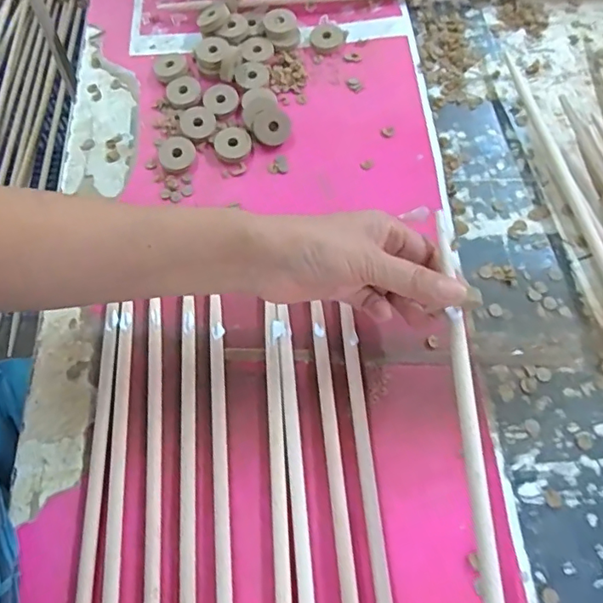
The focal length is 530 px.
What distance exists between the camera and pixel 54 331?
0.42m

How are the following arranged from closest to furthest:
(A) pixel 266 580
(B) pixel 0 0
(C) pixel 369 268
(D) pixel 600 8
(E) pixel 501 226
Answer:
(C) pixel 369 268 < (A) pixel 266 580 < (E) pixel 501 226 < (D) pixel 600 8 < (B) pixel 0 0

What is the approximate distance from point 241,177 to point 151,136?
101 millimetres

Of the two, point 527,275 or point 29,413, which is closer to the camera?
point 29,413

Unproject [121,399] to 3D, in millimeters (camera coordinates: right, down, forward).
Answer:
(-142, 74, 412)

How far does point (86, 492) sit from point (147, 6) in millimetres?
486

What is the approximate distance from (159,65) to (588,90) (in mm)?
428

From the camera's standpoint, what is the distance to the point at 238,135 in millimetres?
478

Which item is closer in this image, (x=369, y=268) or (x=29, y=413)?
(x=369, y=268)

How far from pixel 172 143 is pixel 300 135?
0.404 feet

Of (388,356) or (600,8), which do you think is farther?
(600,8)

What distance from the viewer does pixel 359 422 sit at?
42.6 centimetres

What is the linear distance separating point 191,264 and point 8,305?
12.2 centimetres

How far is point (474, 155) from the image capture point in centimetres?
50.1

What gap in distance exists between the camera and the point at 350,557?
1.315 feet

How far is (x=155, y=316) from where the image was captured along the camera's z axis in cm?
42.3

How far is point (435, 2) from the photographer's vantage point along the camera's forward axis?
0.55 meters

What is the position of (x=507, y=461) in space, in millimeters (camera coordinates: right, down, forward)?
(143, 110, 424)

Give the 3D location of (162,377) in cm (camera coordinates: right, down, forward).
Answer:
(-11.1, 5.7, 41.8)

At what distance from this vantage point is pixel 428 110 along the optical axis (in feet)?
1.66

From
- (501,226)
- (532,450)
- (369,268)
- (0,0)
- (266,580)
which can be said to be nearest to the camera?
(369,268)

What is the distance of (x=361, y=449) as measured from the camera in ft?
1.39

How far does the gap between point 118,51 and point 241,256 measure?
342 millimetres
